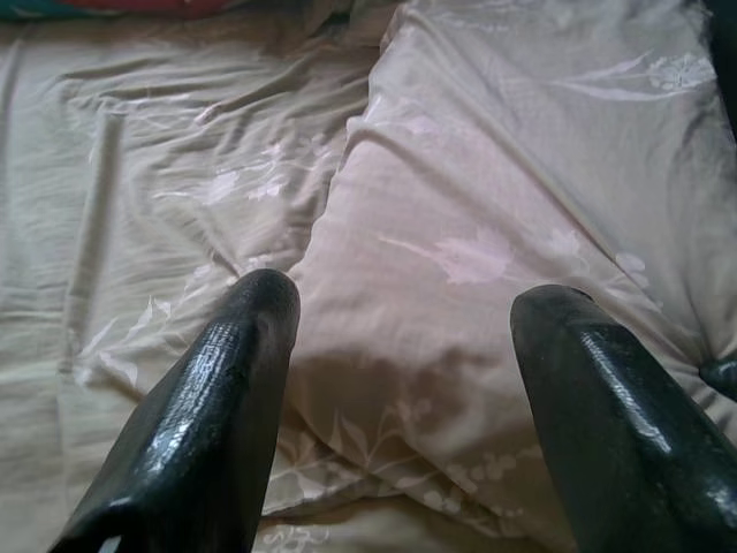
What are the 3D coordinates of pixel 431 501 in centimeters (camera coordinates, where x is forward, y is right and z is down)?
(32.3, 4.2, 15.6)

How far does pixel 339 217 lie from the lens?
39.5cm

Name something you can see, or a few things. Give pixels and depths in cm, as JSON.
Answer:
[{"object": "pillow", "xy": [484, 264], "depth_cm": 33.5}]

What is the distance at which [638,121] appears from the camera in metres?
0.405

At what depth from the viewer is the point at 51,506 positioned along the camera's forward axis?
1.146 ft

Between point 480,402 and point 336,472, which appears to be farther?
point 336,472

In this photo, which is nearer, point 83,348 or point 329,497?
point 329,497

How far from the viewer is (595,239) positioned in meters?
0.332

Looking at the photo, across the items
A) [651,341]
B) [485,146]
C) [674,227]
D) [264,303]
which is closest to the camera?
[264,303]

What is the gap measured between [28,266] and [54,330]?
101 mm

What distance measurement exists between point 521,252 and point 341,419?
0.176 metres

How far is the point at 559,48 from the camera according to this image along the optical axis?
492mm

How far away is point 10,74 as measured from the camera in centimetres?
72.4

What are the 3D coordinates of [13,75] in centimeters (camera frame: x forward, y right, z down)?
(72.2, -56.1, -31.7)

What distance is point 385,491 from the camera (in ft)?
1.098

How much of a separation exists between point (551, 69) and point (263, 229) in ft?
1.132

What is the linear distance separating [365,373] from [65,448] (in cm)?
26.3

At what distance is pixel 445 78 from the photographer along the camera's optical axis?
48.3 cm
